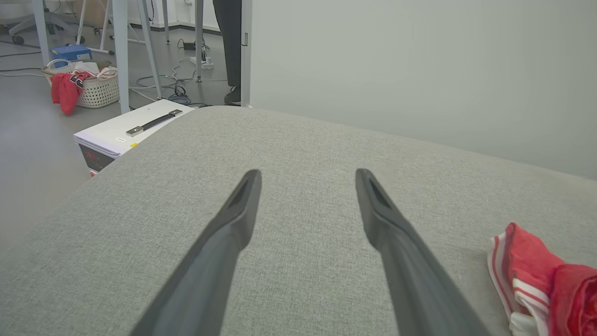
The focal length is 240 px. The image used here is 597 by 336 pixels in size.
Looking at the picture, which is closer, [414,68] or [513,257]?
[513,257]

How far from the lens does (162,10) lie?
2165 millimetres

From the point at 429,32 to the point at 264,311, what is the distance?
0.652 m

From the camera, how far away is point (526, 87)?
55.8 centimetres

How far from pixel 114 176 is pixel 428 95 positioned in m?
0.698

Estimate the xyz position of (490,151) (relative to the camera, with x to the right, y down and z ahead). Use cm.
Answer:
(54.9, -4.7, 66.8)

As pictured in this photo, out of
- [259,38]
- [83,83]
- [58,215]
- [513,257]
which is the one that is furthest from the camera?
[83,83]

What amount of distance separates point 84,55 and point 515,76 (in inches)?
72.16

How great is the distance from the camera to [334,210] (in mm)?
278

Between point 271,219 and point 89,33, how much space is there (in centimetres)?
296.2

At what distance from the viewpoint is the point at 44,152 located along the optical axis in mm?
856

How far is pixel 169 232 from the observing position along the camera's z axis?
23.7 centimetres

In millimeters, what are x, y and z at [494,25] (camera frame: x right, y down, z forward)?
(441, -319, 505)

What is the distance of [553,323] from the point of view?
171mm

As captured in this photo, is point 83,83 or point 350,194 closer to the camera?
point 350,194

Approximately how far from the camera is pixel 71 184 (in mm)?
747

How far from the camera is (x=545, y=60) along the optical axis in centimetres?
51.7

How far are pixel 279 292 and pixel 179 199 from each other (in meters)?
0.153

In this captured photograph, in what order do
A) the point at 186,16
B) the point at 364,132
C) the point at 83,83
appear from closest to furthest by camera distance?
1. the point at 364,132
2. the point at 83,83
3. the point at 186,16

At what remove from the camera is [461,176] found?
369mm

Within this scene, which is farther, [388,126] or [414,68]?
[388,126]

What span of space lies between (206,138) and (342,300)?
30.1cm

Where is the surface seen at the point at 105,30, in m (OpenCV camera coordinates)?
(-1.729, -1.238, 2.027)
